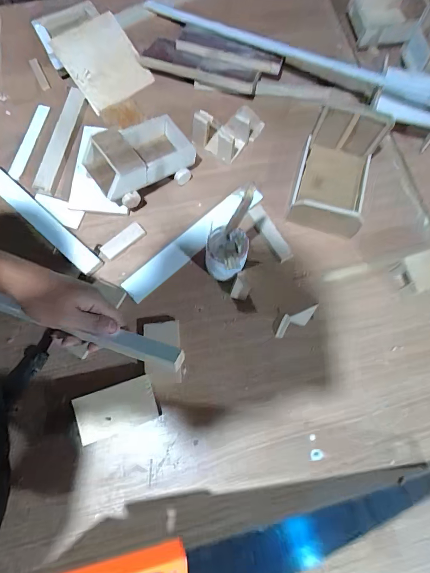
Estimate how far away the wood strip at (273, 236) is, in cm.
59.5
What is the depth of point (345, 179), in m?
0.525
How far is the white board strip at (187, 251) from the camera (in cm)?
58.7
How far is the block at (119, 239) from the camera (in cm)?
58.3
